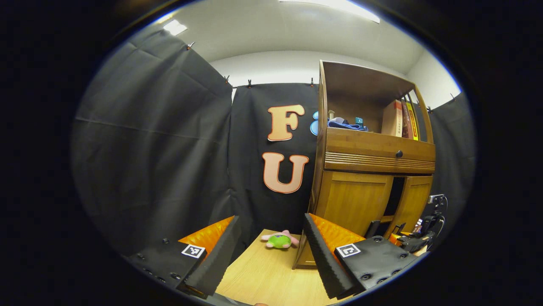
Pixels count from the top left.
The spot at pixel (205, 215) — depth?
[A] 39 centimetres
[B] 71 centimetres
[C] 129 centimetres
Answer: [B]
Looking at this photo, is the spot at pixel (272, 75) or the spot at pixel (368, 200) farther from where the picture was taken?
[A] the spot at pixel (368, 200)
[B] the spot at pixel (272, 75)
Answer: [B]
What's the depth to the spot at pixel (261, 113)?
[A] 104 centimetres
[B] 71 centimetres
[C] 154 centimetres
Answer: [A]
Depth estimate for the spot at pixel (234, 150), please.
[A] 102 centimetres
[B] 57 centimetres
[C] 32 centimetres
Answer: [A]
Depth reading at the spot at pixel (258, 137)?
[A] 161 centimetres
[B] 250 centimetres
[C] 103 centimetres
[D] 390 centimetres
Answer: [C]
